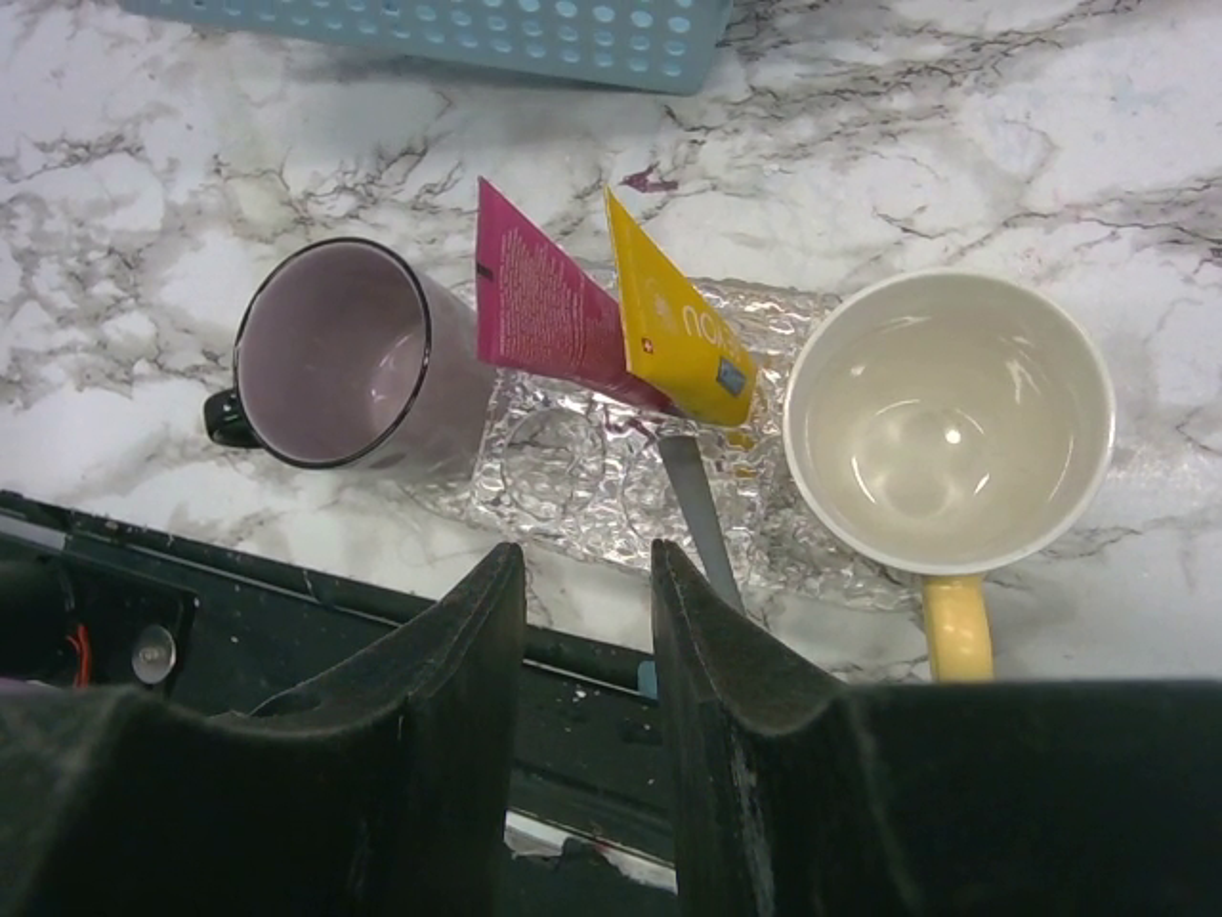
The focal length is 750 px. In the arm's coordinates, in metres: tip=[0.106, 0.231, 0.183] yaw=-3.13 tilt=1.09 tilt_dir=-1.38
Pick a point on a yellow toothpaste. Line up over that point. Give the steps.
Yellow toothpaste: pixel (680, 344)
Where the gripper would land: (748, 582)
Gap right in the image ≈ 0.009 m (measured in the arm's xy plane; from this camera angle, the point appears left of the landing spot)
Gap up in the image ≈ 0.058 m
Image right, in the arm's axes = (cos(yaw), sin(yaw)) = (cos(-3.13), sin(-3.13)) = (-1.000, -0.012)
Image up, in the arm's axes = (-sin(yaw), cos(yaw)) = (0.012, -1.000)
Move = gap right × image right + gap up × image up = 0.009 × (-1.000, -0.012) + 0.058 × (0.012, -1.000) = (-0.008, -0.058) m
Target = tip + move = (0.106, 0.231) + (-0.008, -0.058) = (0.098, 0.173) m
Length of the move = √((-0.008)² + (-0.058)²) = 0.059 m
Lined up before moving (within 0.02 m)? 0.059 ≥ 0.02, so no
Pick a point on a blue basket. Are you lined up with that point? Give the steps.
Blue basket: pixel (652, 46)
Where the gripper would land: (748, 582)
Gap right in the image ≈ -0.018 m
Gap up in the image ≈ 0.213 m
Image right, in the arm's axes = (cos(yaw), sin(yaw)) = (cos(-3.13), sin(-3.13)) = (-1.000, -0.012)
Image up, in the arm's axes = (-sin(yaw), cos(yaw)) = (0.012, -1.000)
Move = gap right × image right + gap up × image up = -0.018 × (-1.000, -0.012) + 0.213 × (0.012, -1.000) = (0.021, -0.213) m
Target = tip + move = (0.106, 0.231) + (0.021, -0.213) = (0.127, 0.018) m
Length of the move = √(0.021² + (-0.213)²) = 0.214 m
Lined up (within 0.02 m)? 0.214 ≥ 0.02, so no
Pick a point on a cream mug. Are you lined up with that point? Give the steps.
Cream mug: pixel (948, 428)
Where the gripper would land: (748, 582)
Gap right in the image ≈ 0.080 m
Gap up in the image ≈ 0.055 m
Image right, in the arm's axes = (cos(yaw), sin(yaw)) = (cos(-3.13), sin(-3.13)) = (-1.000, -0.012)
Image up, in the arm's axes = (-sin(yaw), cos(yaw)) = (0.012, -1.000)
Move = gap right × image right + gap up × image up = 0.080 × (-1.000, -0.012) + 0.055 × (0.012, -1.000) = (-0.079, -0.056) m
Target = tip + move = (0.106, 0.231) + (-0.079, -0.056) = (0.027, 0.175) m
Length of the move = √((-0.079)² + (-0.056)²) = 0.097 m
Lined up (within 0.02 m)? 0.097 ≥ 0.02, so no
